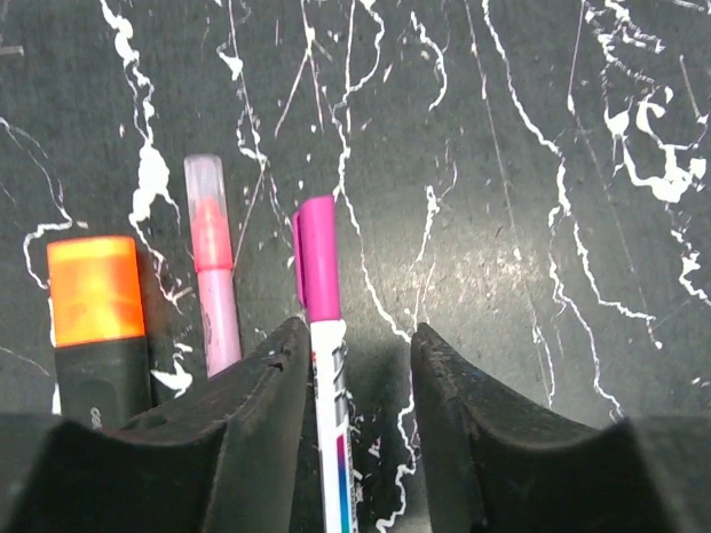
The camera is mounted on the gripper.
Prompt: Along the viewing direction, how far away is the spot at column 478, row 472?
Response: About 6.1 cm

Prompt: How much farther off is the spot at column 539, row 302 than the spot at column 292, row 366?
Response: About 5.4 cm

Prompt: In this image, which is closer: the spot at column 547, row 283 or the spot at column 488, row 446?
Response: The spot at column 488, row 446

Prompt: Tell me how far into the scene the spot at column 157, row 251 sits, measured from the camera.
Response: About 17.3 cm

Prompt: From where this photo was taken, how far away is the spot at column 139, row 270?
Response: About 17.1 cm

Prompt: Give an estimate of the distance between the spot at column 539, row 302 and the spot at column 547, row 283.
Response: About 0.8 cm

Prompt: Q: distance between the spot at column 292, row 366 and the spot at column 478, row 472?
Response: About 6.5 cm

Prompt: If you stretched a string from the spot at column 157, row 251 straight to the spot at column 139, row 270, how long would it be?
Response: About 0.9 cm

